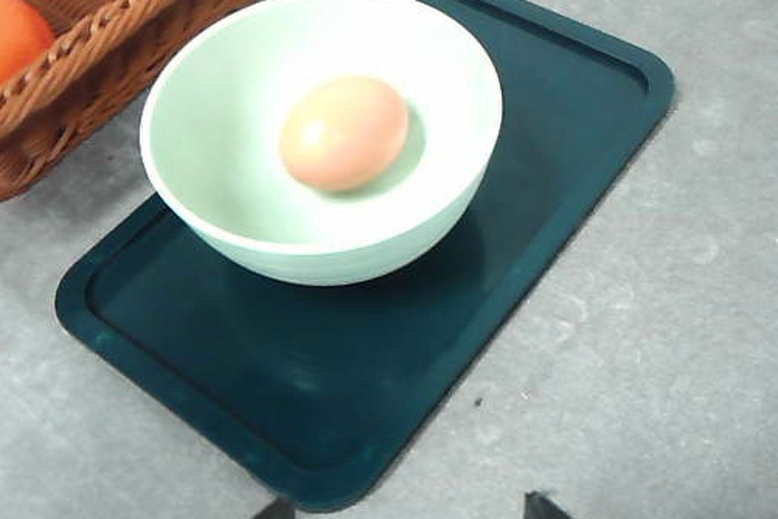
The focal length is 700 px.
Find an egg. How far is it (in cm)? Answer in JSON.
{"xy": [342, 134], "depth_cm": 28.3}
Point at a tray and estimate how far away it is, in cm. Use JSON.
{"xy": [311, 383], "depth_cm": 27.6}
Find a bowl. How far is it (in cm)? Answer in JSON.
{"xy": [218, 106], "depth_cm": 28.9}
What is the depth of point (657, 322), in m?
0.283
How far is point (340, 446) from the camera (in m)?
0.263
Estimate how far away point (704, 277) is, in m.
0.292
